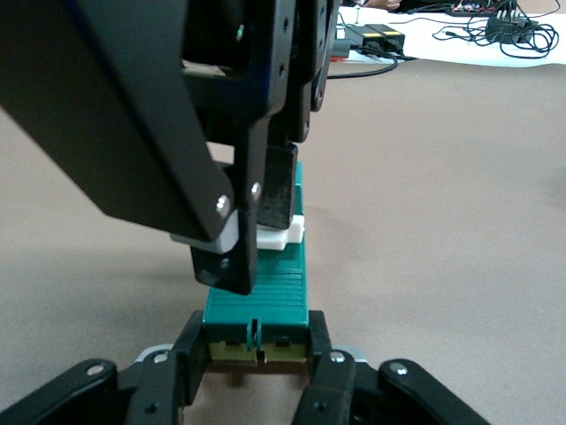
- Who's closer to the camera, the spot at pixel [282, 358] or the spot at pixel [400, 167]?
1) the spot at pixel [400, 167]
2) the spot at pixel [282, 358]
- 2
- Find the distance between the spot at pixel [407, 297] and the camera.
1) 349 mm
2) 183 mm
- 2
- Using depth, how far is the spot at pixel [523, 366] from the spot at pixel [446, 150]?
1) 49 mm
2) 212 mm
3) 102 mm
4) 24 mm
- 2
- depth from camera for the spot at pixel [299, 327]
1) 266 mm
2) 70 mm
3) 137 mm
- 3
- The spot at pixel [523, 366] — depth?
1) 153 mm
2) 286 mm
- 1
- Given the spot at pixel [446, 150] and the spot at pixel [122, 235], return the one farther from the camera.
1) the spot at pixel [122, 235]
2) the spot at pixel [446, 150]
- 2
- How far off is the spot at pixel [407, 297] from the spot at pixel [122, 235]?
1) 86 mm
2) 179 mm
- 2
